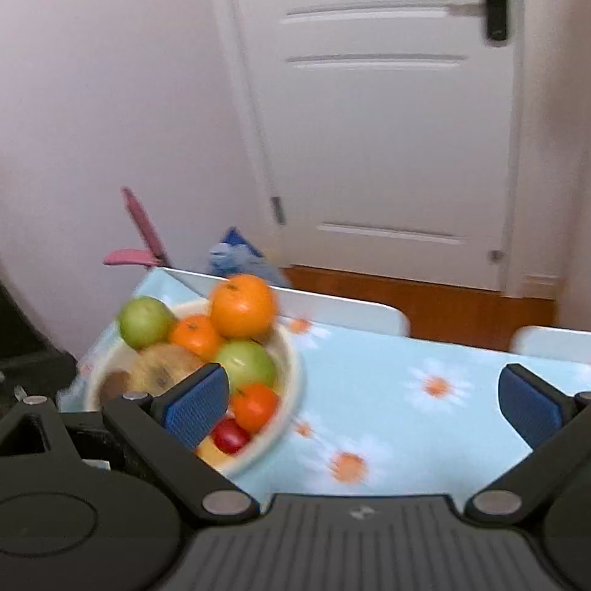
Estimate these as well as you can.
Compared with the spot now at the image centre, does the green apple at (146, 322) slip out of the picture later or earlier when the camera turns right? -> earlier
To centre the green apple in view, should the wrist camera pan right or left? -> left
